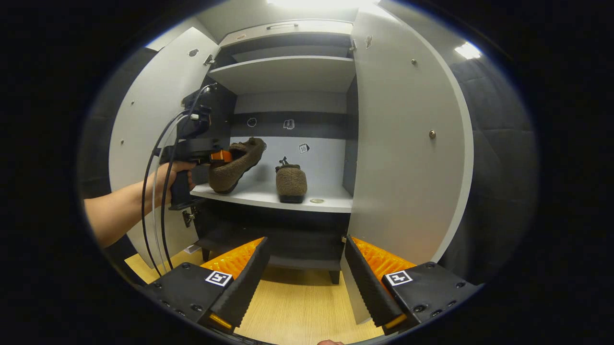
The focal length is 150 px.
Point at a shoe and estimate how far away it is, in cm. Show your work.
Pixel: (290, 180)
Opposite edges: (275, 180), (305, 179)
Apparent size = sqrt((305 - 275)^2 + (180 - 179)^2) = 30 px
Real size: about 6.9 cm
Depth = focal length * real size / apparent size = 150 * 6.9 / 30 = 34.5 cm
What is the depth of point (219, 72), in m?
0.35
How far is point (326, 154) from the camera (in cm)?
61.0
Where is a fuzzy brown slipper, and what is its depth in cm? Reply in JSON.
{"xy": [227, 173], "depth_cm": 34.0}
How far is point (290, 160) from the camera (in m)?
0.62
